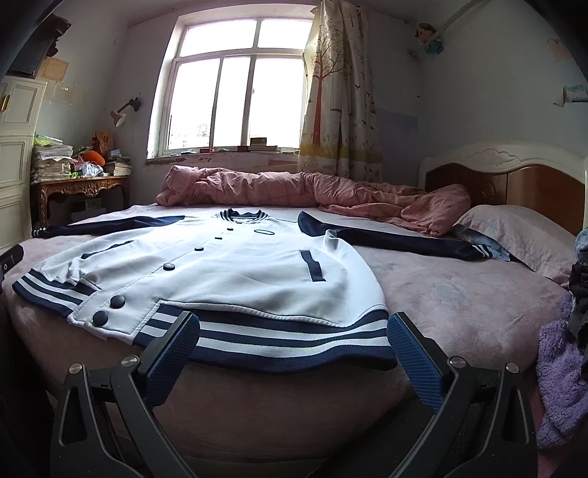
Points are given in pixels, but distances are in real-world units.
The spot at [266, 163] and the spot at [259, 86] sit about 0.75 metres from each other.
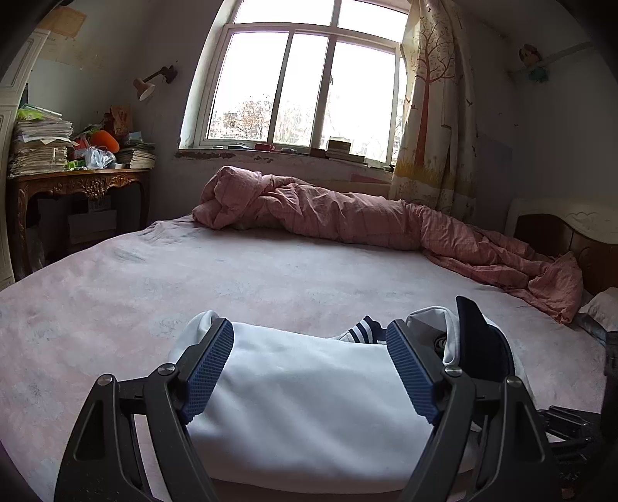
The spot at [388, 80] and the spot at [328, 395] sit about 1.70 metres from each other.
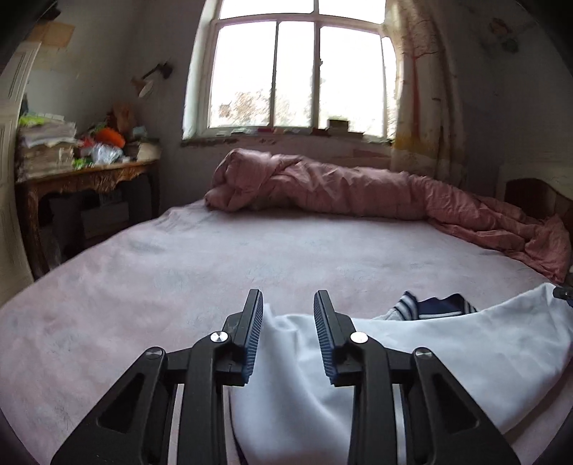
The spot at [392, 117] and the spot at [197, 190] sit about 1.25 metres from each other.
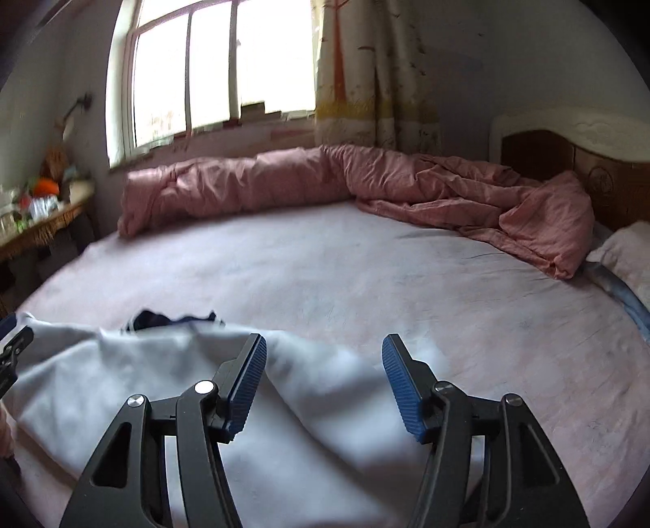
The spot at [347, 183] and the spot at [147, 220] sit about 0.75 metres from each other.
